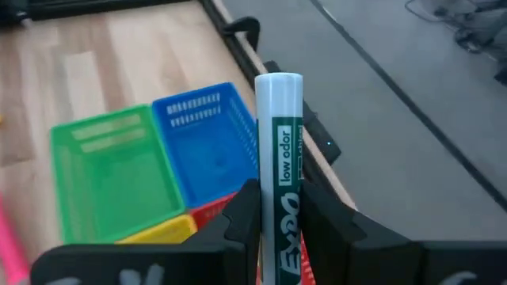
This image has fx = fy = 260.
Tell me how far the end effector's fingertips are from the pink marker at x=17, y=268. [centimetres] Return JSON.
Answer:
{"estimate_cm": 30.4}
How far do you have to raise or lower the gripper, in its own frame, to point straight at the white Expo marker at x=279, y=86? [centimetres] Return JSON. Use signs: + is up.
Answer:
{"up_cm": 4.3}
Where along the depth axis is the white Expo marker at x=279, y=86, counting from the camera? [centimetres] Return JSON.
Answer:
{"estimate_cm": 8.9}
